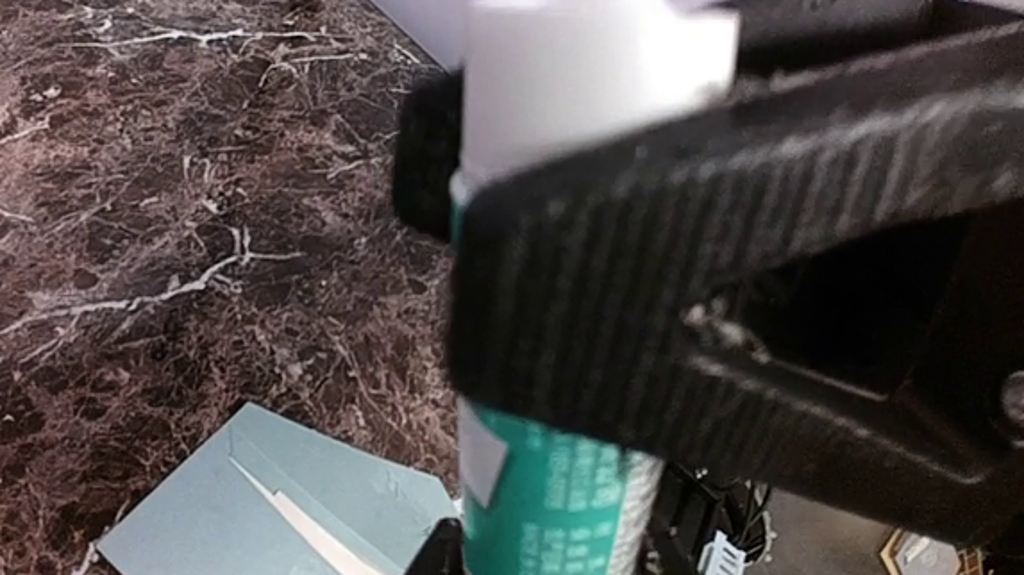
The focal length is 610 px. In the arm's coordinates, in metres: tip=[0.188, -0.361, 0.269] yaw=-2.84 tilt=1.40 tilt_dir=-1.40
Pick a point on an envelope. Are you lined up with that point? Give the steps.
Envelope: pixel (283, 533)
Spot straight below the gripper: below the picture
Offset right in the picture ≈ -0.002 m
Offset up in the picture ≈ 0.082 m
Picture right, in the arm's axes = (cos(yaw), sin(yaw)) = (cos(-2.84), sin(-2.84)) = (-0.955, -0.297)
Picture up, in the arm's axes = (-sin(yaw), cos(yaw)) = (0.297, -0.955)
Move = offset right × picture right + offset up × picture up = -0.002 × (-0.955, -0.297) + 0.082 × (0.297, -0.955) = (0.026, -0.078) m
New position = tip + move = (0.188, -0.361) + (0.026, -0.078) = (0.214, -0.439) m
Distance to move = √(0.026² + (-0.078)²) = 0.082 m
Lined up (within 0.02 m)? 0.082 ≥ 0.02, so no
